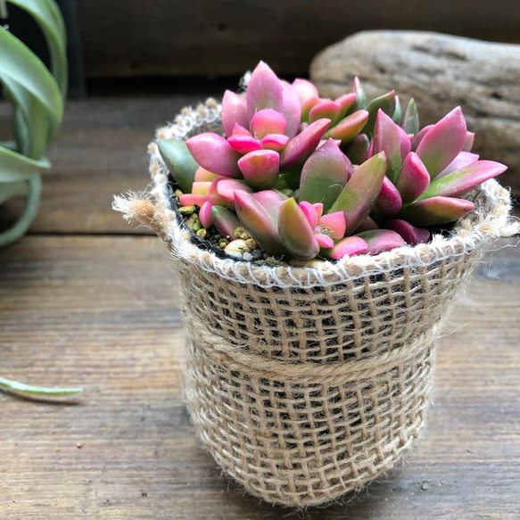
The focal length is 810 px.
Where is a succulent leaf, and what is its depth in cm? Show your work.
Location: (464, 179)
Endpoints: (421, 197), (506, 166)
Apparent size = √((506 − 421)² + (197 − 166)²) = 90 px
True size ≈ 2.2 cm
Distance = focal length × true size / apparent size = 810 × 2.2 / 90 = 19.8 cm
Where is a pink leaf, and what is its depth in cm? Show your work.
Location: (442, 142)
Endpoints: (427, 169), (461, 111)
Apparent size = √((461 − 427)² + (169 − 111)²) = 67 px
True size ≈ 1.7 cm
Distance = focal length × true size / apparent size = 810 × 1.7 / 67 = 20.6 cm
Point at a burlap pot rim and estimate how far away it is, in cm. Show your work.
Location: (303, 277)
Endpoints: (114, 202), (517, 231)
Apparent size = √((517 − 114)² + (231 − 202)²) = 404 px
True size ≈ 9.7 cm
Distance = focal length × true size / apparent size = 810 × 9.7 / 404 = 19.4 cm
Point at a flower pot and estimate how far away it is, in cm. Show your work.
Location: (312, 346)
Endpoints: (187, 350), (433, 342)
Apparent size = √((433 − 187)² + (350 − 342)²) = 246 px
True size ≈ 6.3 cm
Distance = focal length × true size / apparent size = 810 × 6.3 / 246 = 20.7 cm
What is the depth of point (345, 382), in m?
0.20
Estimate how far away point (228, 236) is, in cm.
20.0
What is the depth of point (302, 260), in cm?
18.7
